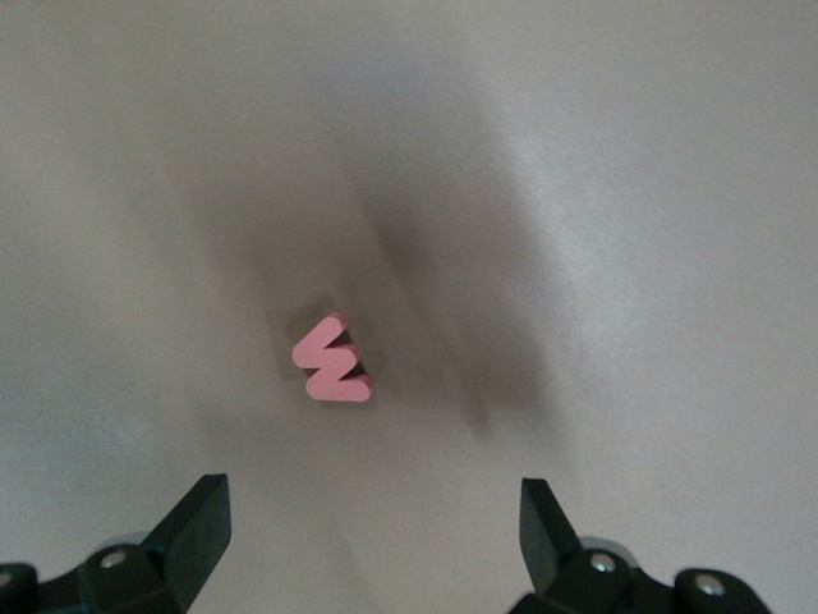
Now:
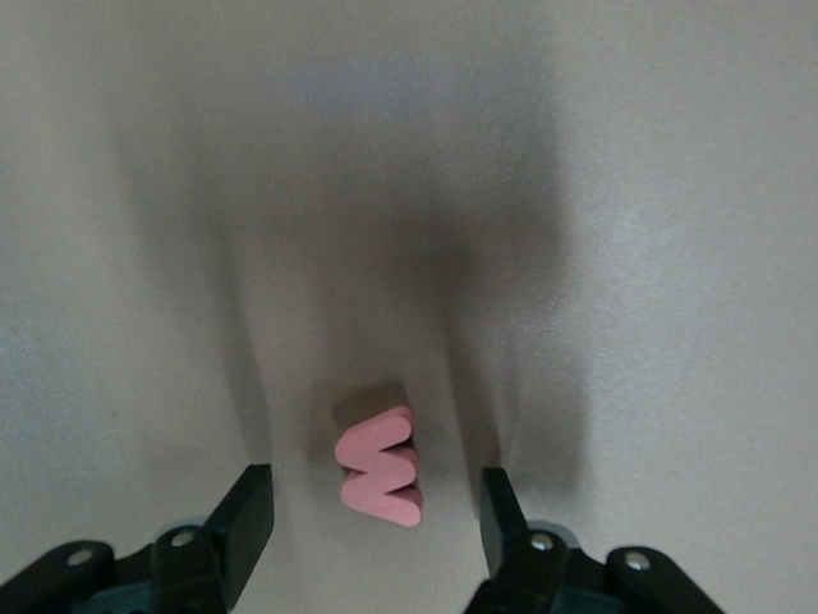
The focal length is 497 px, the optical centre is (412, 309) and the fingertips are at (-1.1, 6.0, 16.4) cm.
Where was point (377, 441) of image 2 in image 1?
[321, 341]
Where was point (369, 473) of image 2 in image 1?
[322, 368]
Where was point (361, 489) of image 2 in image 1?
[319, 382]
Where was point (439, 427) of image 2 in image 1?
[366, 321]
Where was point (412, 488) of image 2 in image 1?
[359, 372]
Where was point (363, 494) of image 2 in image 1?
[322, 385]
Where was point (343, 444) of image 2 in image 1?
[297, 351]
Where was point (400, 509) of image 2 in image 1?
[353, 390]
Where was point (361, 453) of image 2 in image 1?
[311, 354]
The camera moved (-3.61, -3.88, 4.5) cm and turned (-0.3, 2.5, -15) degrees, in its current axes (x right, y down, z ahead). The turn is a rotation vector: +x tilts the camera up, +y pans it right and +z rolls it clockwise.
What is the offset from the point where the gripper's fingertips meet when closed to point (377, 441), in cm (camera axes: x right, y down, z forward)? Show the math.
Same point in image 1: (321, 341)
Lens distortion: small
Corrected for the turn = (321, 341) rotated by (0.3, -2.5, 15) degrees = (294, 311)
Parallax in y = 311 - 441 = -130 px
Pixels from centre = 311 - 309 = 2 px
Depth = (focal length · move down - pixels from centre · move ahead) / parallax = (497 · (-3.88) - 2 · 4.5) / (-130) = (-1928.36 - 9) / (-130) = -1937.36 / (-130) = 14.9 cm
Right of the camera = (x - centre x) · depth / focal length = (377 - 412) · 14.9 / 497 = -1.0 cm
Down from the camera = (y - centre y) · depth / focal length = (441 - 309) · 14.9 / 497 = 4.0 cm
Offset = (right, down, depth) - fingertips = (-1.0, 4.0, 14.9) - (-1.1, 6.0, 16.4) = (0.1, -2.0, -1.5) cm
Between the fingers? no
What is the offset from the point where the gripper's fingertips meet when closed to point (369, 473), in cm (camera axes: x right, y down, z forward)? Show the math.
Same point in image 1: (322, 368)
Lens distortion: small
Corrected for the turn = (322, 368) rotated by (0.3, -2.5, 15) degrees = (288, 338)
Parallax in y = 338 - 473 = -135 px
Pixels from centre = 338 - 309 = 29 px
Depth = (focal length · move down - pixels from centre · move ahead) / parallax = (497 · (-3.88) - 29 · 4.5) / (-135) = (-1928.36 - 130.5) / (-135) = -2058.86 / (-135) = 15.3 cm
Right of the camera = (x - centre x) · depth / focal length = (369 - 412) · 15.3 / 497 = -1.3 cm
Down from the camera = (y - centre y) · depth / focal length = (473 - 309) · 15.3 / 497 = 5.0 cm
Offset = (right, down, depth) - fingertips = (-1.3, 5.0, 15.3) - (-1.1, 6.0, 16.4) = (-0.2, -1.0, -1.1) cm
Between the fingers? maybe
